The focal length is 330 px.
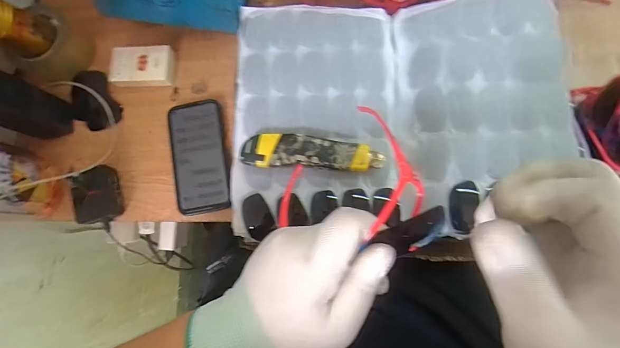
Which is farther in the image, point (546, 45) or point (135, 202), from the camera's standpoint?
point (135, 202)

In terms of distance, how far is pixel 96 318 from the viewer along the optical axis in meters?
0.67

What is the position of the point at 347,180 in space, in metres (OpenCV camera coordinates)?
(0.042, 0.007, 0.371)

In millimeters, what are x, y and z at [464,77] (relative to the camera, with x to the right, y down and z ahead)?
(180, -112, 383)

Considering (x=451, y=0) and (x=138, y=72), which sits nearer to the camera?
(x=451, y=0)

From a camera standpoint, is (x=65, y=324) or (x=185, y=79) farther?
(x=65, y=324)

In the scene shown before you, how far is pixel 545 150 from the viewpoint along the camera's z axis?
36.8cm

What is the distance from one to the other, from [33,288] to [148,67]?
43.5 centimetres

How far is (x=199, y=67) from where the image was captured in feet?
1.69

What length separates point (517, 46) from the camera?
38.4 cm

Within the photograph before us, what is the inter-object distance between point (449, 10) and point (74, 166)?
575mm

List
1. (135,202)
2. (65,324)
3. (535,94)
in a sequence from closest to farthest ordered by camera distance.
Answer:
(535,94)
(135,202)
(65,324)

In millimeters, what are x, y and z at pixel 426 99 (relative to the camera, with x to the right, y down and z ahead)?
(138, -87, 387)

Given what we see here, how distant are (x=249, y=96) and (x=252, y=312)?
273 mm

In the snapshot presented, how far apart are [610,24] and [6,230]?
965 millimetres

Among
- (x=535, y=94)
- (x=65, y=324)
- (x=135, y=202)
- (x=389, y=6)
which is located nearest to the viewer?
(x=535, y=94)

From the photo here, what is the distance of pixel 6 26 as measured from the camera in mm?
431

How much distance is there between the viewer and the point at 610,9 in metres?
0.48

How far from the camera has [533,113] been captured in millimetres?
375

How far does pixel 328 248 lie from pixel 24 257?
621 mm

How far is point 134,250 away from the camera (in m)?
0.56

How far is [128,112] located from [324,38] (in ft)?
1.07

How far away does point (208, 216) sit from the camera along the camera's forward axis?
18.66 inches
